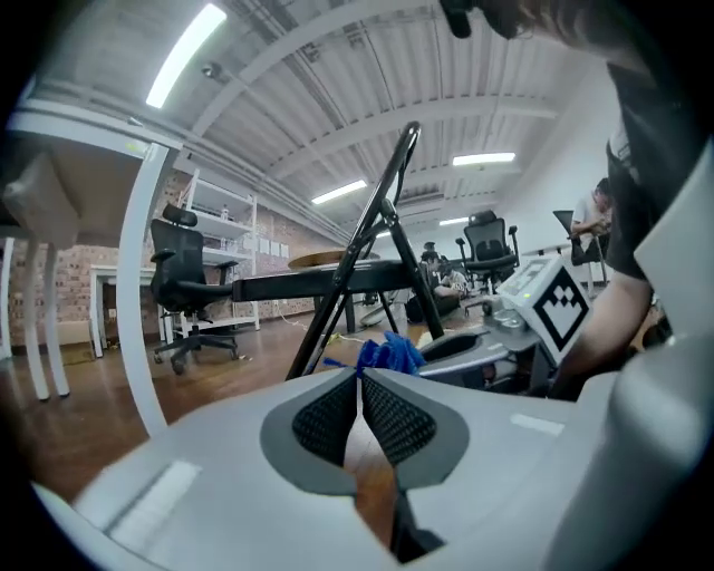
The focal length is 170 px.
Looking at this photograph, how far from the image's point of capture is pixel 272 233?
3322 mm

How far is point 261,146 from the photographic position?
2.170 metres

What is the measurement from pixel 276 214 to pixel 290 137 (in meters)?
1.716

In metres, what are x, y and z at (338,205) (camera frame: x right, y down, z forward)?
(-0.495, -2.203, 4.392)

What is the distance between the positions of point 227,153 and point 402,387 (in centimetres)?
345.1

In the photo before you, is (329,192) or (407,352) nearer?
(407,352)

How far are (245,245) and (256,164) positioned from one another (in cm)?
162.6

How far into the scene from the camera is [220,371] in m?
0.714

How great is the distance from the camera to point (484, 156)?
217.3 cm

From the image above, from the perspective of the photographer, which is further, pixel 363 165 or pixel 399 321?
pixel 363 165

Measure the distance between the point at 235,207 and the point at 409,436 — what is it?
308.0cm

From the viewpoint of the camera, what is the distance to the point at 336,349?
108.6 cm

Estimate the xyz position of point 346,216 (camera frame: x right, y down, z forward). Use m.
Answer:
(-0.321, -2.178, 5.135)

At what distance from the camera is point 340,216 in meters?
5.081

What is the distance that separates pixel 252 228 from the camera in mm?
2169

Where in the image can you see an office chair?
[184,280]

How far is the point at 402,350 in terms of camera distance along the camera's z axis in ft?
0.510

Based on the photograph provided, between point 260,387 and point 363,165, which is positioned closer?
point 260,387
